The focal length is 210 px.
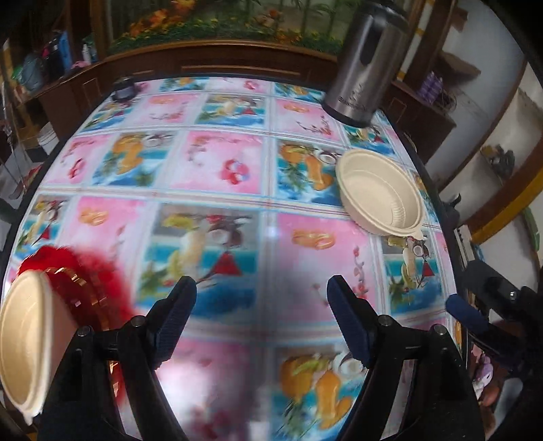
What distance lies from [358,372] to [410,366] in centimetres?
8.4

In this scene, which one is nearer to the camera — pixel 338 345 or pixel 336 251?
pixel 338 345

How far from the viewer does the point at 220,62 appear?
0.896m

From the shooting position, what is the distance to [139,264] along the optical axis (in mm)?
199

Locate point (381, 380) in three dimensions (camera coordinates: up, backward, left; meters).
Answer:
(-0.049, -0.043, -0.037)

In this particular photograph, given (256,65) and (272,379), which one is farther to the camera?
(256,65)

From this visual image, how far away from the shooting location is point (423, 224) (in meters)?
0.280

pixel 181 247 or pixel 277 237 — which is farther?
pixel 277 237

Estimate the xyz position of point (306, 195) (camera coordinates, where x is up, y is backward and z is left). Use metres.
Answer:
(0.036, -0.273, -0.061)

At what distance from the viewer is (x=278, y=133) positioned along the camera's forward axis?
33.7cm

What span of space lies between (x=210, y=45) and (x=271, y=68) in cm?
36.6

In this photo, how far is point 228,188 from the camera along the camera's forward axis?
0.863ft

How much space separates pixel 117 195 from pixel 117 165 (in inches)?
2.68

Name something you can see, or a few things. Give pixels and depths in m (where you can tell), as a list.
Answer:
- tall brushed-steel thermos jug (365, 64): 0.260 m
- bench (238, 163): 0.287 m
- cream round disposable bowl (24, 343)

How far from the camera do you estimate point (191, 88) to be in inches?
15.77

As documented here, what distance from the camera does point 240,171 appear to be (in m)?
0.279

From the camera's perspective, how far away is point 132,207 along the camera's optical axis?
231mm

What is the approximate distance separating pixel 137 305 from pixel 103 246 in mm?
88
